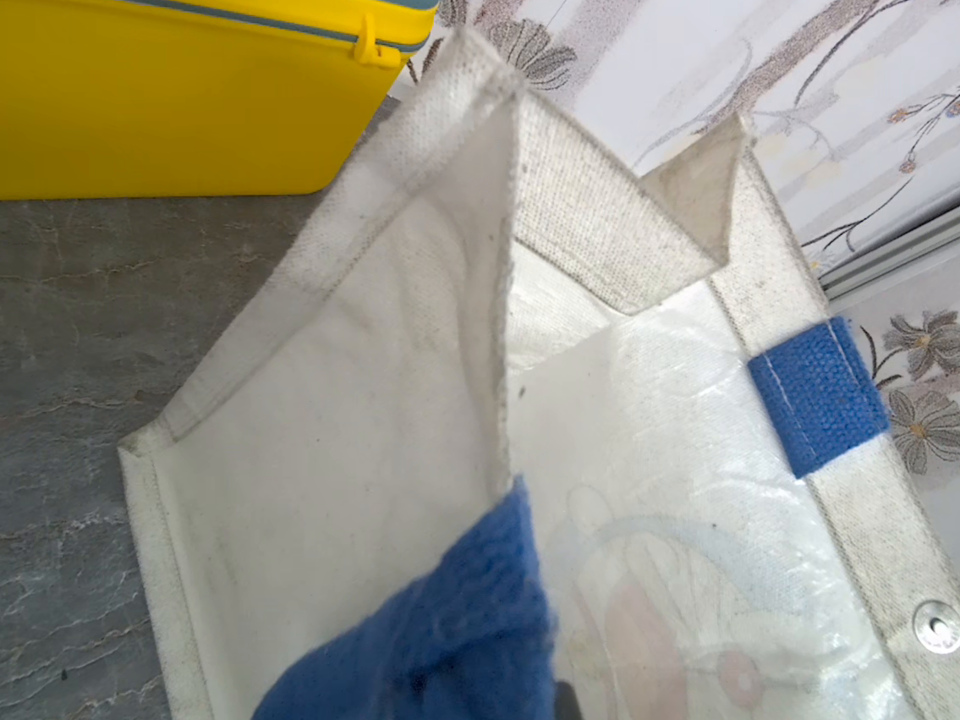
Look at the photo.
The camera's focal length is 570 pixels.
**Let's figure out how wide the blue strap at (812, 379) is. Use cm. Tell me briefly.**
Edge to edge, the blue strap at (812, 379) spans 3.6 centimeters.

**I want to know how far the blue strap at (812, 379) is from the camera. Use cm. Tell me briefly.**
The blue strap at (812, 379) appears at a camera distance of 19.2 centimeters.

